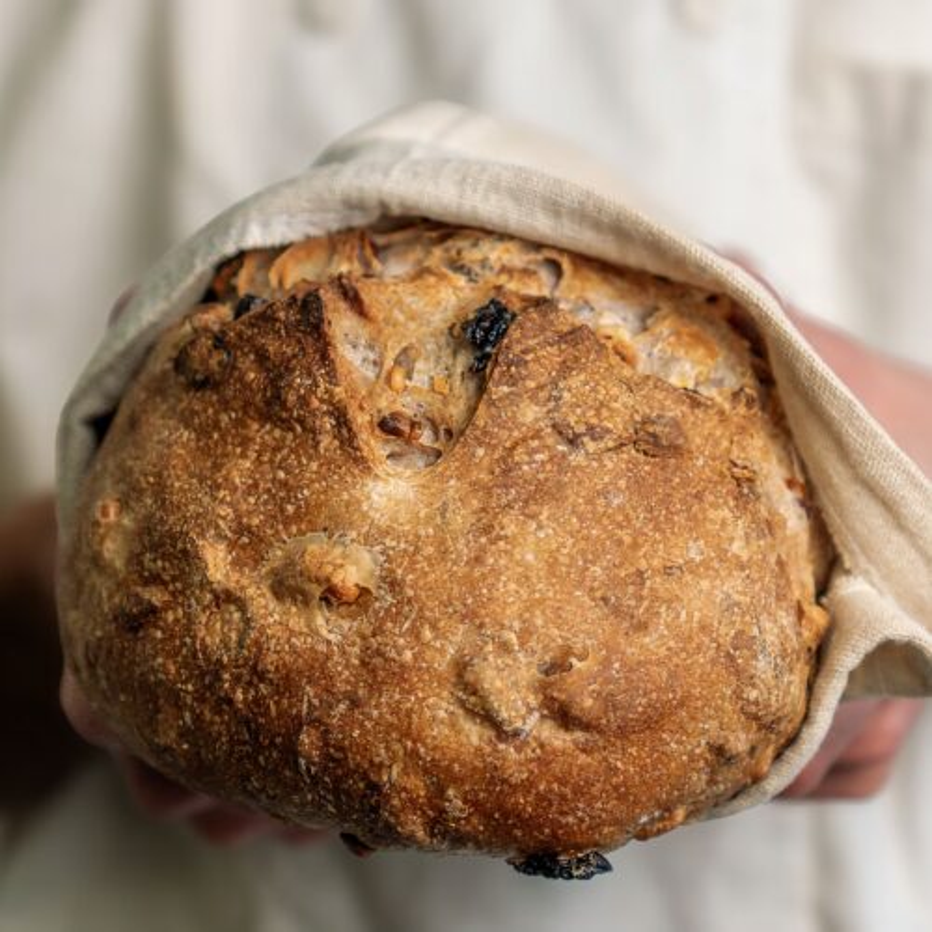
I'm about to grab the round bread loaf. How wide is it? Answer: 17.5 cm.
